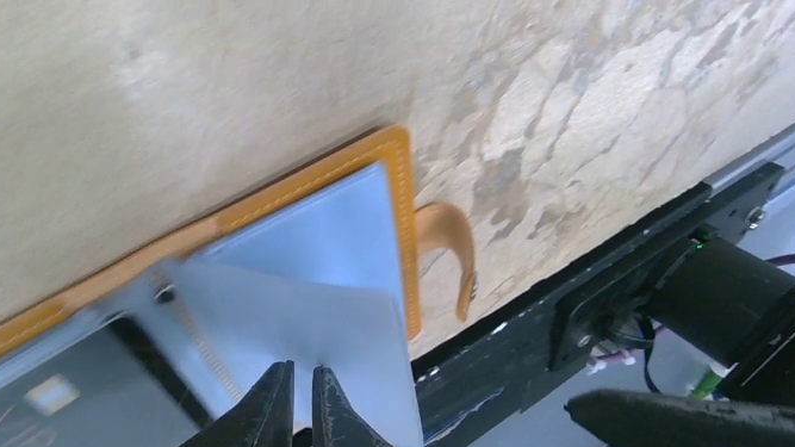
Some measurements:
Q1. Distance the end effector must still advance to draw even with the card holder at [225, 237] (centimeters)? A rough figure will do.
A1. 2 centimeters

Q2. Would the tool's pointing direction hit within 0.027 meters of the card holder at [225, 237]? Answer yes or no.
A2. no

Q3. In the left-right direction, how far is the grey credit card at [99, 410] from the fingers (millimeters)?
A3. 57 millimeters left

